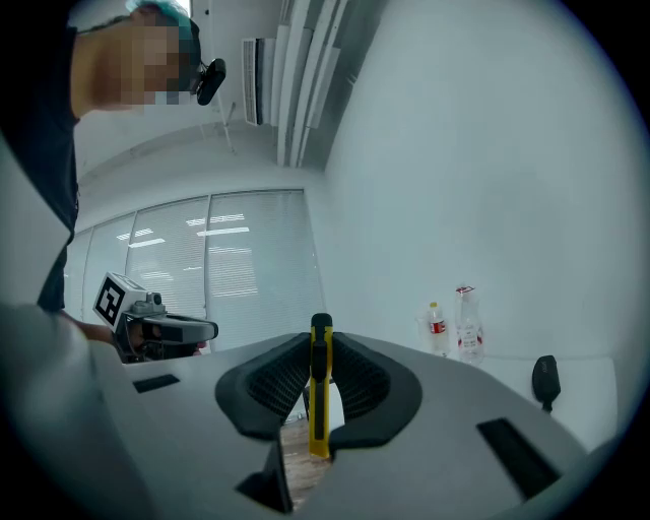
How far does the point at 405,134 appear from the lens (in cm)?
62.1

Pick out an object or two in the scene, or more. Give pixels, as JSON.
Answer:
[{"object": "yellow utility knife", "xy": [320, 400]}]

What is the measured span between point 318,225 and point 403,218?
110.3 cm

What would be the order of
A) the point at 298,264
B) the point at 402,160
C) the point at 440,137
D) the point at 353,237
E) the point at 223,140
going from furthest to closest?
the point at 223,140 → the point at 298,264 → the point at 353,237 → the point at 402,160 → the point at 440,137

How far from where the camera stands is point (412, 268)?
71.9cm

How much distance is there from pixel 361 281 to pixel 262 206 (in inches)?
53.49

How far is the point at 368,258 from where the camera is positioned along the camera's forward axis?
112.0 centimetres

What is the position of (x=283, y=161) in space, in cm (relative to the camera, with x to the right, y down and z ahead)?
(-53.7, -128.0, 181.8)

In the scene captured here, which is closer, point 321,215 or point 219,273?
point 219,273

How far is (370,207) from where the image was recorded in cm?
104.3

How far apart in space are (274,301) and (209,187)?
1.61m

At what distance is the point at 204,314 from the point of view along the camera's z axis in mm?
1200

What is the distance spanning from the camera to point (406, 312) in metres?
0.76

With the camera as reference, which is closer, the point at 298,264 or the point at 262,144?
the point at 298,264

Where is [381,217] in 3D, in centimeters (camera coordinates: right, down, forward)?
(36.5, -25.7, 93.1)

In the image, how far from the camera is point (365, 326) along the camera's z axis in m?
1.20

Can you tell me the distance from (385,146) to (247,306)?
1.68 metres

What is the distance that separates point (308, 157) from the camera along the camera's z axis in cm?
202.5
